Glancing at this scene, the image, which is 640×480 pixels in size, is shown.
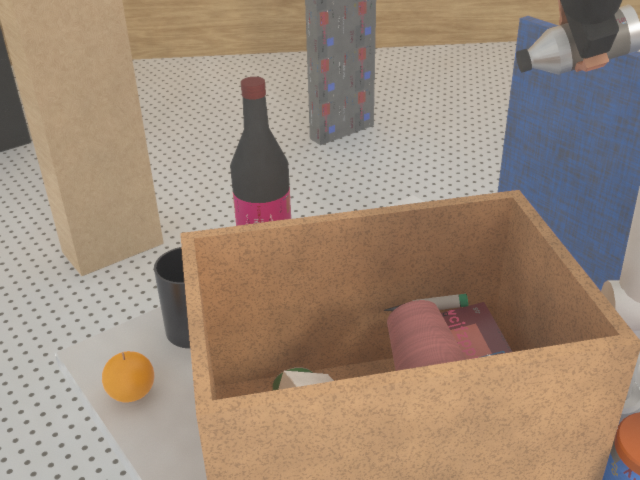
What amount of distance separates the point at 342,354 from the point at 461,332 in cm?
17.0

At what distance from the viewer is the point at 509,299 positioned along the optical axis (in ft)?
2.954

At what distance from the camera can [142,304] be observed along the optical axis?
2.117 meters

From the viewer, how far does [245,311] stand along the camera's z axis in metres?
0.869

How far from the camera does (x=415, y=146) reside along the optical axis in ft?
9.302

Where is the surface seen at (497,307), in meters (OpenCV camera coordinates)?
(0.218, 0.083, 0.942)

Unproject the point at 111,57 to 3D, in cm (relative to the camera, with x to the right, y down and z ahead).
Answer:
(-53.7, -47.0, 197.4)

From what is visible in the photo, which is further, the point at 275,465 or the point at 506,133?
the point at 506,133

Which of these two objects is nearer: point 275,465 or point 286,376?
point 275,465

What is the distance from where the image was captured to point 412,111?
307.9 centimetres

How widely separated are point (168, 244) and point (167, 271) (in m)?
1.389

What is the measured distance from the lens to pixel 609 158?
1.213m

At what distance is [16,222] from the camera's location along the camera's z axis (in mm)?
2473

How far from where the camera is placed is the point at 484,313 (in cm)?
84.6

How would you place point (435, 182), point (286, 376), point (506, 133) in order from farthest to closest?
point (435, 182) > point (506, 133) > point (286, 376)

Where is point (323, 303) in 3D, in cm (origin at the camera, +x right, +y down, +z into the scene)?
(0.4, 7.3, 88.5)

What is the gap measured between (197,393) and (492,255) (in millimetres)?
421

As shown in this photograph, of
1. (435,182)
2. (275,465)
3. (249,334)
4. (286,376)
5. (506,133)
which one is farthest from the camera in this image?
(435,182)

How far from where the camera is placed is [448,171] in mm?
2678

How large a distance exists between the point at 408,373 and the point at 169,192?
2076 mm

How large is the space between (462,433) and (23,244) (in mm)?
1995

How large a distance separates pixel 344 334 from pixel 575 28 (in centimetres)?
47.4
